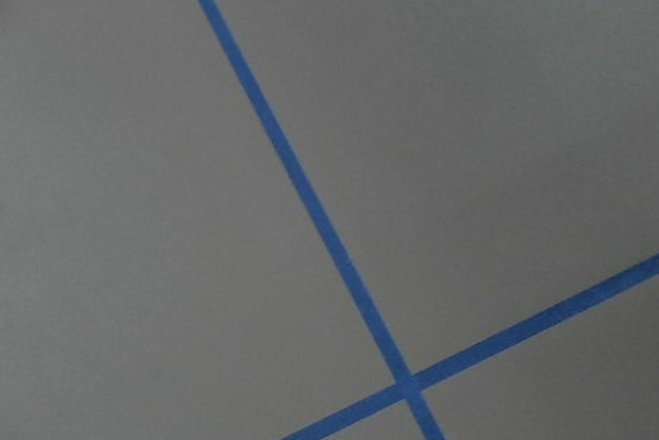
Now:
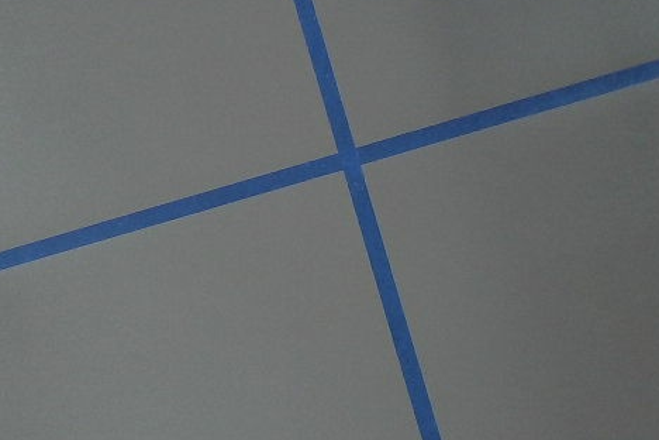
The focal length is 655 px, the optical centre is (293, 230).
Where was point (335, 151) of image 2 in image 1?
[394, 382]
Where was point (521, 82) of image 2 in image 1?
[558, 285]
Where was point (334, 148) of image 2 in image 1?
[392, 379]
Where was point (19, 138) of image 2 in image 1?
[105, 416]
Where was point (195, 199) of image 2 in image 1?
out of view
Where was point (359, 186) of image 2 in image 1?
[423, 412]
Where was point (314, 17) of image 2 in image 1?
[350, 259]
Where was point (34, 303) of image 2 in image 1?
out of view
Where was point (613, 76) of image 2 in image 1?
[647, 263]
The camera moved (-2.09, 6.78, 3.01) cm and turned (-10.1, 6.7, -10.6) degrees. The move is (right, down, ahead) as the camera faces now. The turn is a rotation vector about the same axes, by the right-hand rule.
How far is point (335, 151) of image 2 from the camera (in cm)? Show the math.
Same point in image 1: (394, 382)
Lens distortion: small
Corrected for the turn = (394, 382) rotated by (10.1, -6.7, 10.6) degrees = (297, 272)
Shift in y = 272 - 151 = 121 px
Pixels from centre = 272 - 230 = 42 px
Depth = (focal length * move down - pixels from centre * move ahead) / shift = (655 * 6.78 - 42 * 3.01) / 121 = (4440.9 - 126.42) / 121 = 4314.48 / 121 = 35.7 cm
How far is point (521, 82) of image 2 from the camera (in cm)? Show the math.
Same point in image 1: (558, 285)
Lens distortion: small
Corrected for the turn = (558, 285) rotated by (10.1, -6.7, 10.6) degrees = (468, 209)
Shift in y = 209 - 82 = 127 px
Pixels from centre = 209 - 230 = -21 px
Depth = (focal length * move down - pixels from centre * move ahead) / shift = (655 * 6.78 - (-21) * 3.01) / 127 = (4440.9 - (-63.21)) / 127 = 4504.11 / 127 = 35.5 cm
